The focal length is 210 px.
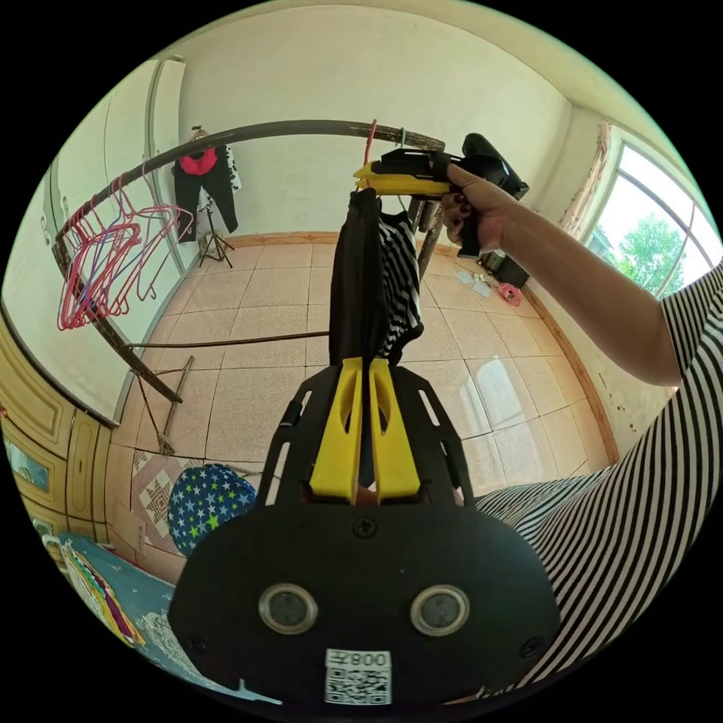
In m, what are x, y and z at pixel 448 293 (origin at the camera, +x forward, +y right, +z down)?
(2.670, 1.139, -1.029)

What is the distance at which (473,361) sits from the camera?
2044 mm

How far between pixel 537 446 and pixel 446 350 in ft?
4.479

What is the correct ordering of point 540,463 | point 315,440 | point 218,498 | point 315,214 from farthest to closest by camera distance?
point 315,214 > point 540,463 > point 218,498 > point 315,440

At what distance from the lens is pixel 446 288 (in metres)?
2.726

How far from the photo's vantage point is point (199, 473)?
59.7 cm

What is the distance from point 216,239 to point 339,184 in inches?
67.41

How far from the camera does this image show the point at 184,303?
179.4 cm

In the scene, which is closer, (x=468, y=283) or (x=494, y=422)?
(x=494, y=422)

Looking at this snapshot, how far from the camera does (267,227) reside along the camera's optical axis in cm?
238.0

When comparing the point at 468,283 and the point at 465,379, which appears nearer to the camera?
the point at 465,379

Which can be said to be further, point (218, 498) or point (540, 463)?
point (540, 463)

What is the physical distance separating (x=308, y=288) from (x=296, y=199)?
4.325ft

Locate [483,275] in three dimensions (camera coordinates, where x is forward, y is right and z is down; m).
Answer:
(3.234, 2.124, -1.669)

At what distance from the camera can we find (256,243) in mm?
2514

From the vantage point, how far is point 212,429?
1.256 metres

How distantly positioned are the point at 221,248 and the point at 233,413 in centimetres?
230.1

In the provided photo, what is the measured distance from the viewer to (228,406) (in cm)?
137.6

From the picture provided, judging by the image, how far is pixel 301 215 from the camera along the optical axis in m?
2.353

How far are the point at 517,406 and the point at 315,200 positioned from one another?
11.156ft

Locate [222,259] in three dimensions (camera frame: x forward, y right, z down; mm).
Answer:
(2247, -1933, -1470)

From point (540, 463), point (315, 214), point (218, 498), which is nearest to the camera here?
point (218, 498)
